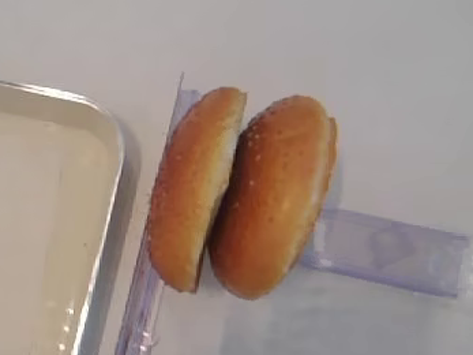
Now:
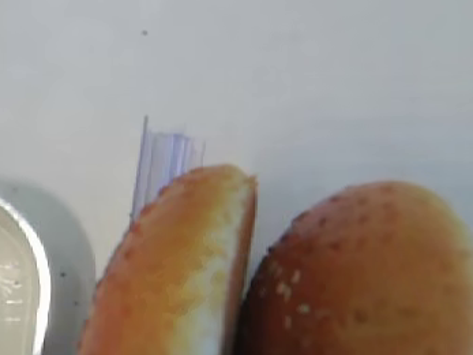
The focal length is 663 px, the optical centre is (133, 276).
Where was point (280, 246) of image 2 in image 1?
[247, 124]
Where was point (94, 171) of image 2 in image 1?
[147, 108]
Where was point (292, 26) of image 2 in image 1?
[260, 41]
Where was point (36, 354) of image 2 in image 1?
[109, 199]
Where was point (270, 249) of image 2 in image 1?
[243, 129]
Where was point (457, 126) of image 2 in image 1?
[342, 99]
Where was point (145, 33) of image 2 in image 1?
[181, 37]
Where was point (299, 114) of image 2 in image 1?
[261, 86]
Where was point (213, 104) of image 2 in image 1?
[215, 77]
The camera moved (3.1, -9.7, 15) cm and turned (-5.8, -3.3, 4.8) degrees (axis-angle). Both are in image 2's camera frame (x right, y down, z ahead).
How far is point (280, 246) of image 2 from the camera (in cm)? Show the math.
In image 1: (247, 124)
Lens distortion: small
Corrected for the turn = (247, 124) rotated by (5.8, 3.3, -4.8) degrees = (274, 38)
Disparity in y = 38 - 246 = -208 px
Pixels from centre = 38 - 276 = -238 px
Depth = (focal length × move down - pixels from centre × move ahead) / disparity = (663 × (-9.7) - (-238) × 15) / (-208) = (-6431.1 - (-3570)) / (-208) = -2861.1 / (-208) = 13.8 cm
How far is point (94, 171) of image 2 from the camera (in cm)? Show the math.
In image 1: (147, 108)
Lens distortion: small
Corrected for the turn = (147, 108) rotated by (5.8, 3.3, -4.8) degrees = (169, 32)
Disparity in y = 32 - 171 = -139 px
Pixels from centre = 32 - 276 = -244 px
Depth = (focal length × move down - pixels from centre × move ahead) / disparity = (663 × (-9.7) - (-244) × 15) / (-139) = (-6431.1 - (-3660)) / (-139) = -2771.1 / (-139) = 19.9 cm
